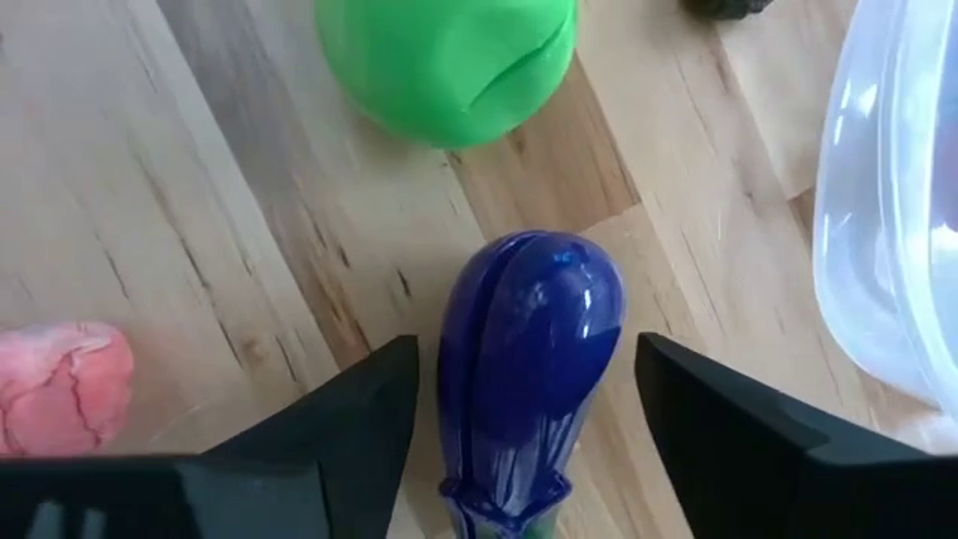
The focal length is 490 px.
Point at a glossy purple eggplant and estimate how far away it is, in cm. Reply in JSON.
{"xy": [527, 360], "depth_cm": 8.4}
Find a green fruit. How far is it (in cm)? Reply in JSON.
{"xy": [445, 62], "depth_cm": 8.1}
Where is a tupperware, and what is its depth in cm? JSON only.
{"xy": [883, 211], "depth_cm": 14.8}
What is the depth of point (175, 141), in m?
0.10
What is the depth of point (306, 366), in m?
0.11
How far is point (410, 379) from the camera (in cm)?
9.5
